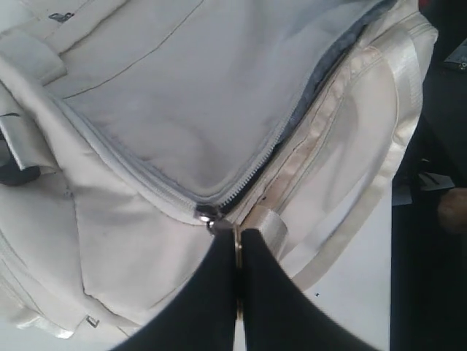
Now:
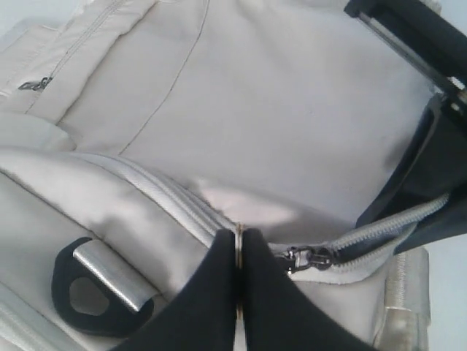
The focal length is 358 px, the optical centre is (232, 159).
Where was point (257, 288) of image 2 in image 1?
on the gripper
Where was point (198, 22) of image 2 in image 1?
out of view
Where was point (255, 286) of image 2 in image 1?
on the gripper
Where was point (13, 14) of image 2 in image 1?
out of view
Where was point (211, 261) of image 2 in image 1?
on the gripper
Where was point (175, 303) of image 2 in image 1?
on the gripper
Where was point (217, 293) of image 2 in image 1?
on the gripper
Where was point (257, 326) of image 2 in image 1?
on the gripper
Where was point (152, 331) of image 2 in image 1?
on the gripper
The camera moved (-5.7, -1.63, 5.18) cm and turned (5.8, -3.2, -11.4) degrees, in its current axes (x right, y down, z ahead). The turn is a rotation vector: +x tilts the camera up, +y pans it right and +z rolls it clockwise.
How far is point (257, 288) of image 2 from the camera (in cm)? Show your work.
Match in image 1: it moves with the camera, so can't triangulate
Estimated depth ≈ 8.1 cm
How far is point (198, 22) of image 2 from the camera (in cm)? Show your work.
Match in image 1: out of view, so can't triangulate
Estimated depth ≈ 38.8 cm
